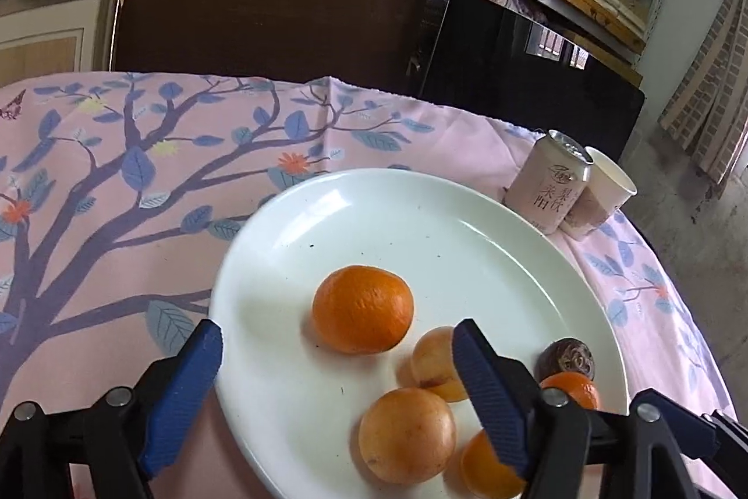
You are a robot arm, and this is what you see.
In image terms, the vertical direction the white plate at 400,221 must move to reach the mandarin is down.
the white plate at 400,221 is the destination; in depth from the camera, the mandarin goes farther
